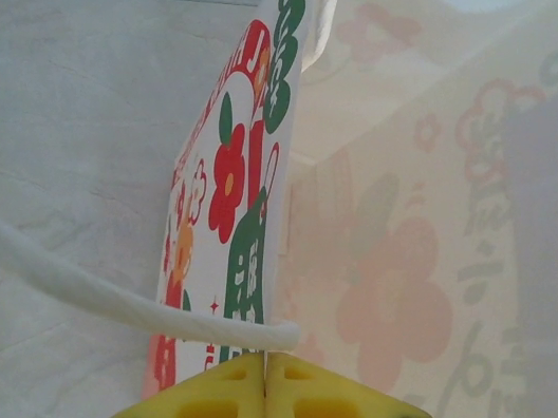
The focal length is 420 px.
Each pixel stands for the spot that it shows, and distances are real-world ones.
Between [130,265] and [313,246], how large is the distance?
0.167 meters

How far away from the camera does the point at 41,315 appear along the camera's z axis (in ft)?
1.029

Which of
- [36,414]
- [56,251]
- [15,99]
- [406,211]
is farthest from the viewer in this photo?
[15,99]

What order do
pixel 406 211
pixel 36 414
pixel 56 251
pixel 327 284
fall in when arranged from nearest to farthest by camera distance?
pixel 406 211
pixel 327 284
pixel 36 414
pixel 56 251

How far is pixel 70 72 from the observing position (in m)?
0.377

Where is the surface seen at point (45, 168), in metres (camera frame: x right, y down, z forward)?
(-0.200, -0.035, 0.346)

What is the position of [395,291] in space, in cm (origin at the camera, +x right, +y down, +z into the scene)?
(6.7, 4.8, 24.2)

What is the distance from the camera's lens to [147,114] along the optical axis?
387mm

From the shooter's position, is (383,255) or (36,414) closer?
(383,255)

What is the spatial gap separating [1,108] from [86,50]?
0.094 metres

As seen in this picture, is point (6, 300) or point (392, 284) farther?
point (6, 300)

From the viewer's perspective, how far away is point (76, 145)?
35.9 cm

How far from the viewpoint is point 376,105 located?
222 millimetres

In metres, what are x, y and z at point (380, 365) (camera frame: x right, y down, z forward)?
(0.059, 0.091, 0.241)

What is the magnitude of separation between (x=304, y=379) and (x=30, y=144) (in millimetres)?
360

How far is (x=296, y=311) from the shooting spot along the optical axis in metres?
0.265

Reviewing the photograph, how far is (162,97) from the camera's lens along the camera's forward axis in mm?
395

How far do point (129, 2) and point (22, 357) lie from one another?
344 mm

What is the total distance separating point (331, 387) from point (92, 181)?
33.5 centimetres

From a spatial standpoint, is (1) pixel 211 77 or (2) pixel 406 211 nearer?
(2) pixel 406 211

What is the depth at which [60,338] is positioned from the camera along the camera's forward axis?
313 millimetres

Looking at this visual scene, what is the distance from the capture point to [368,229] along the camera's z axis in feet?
0.831
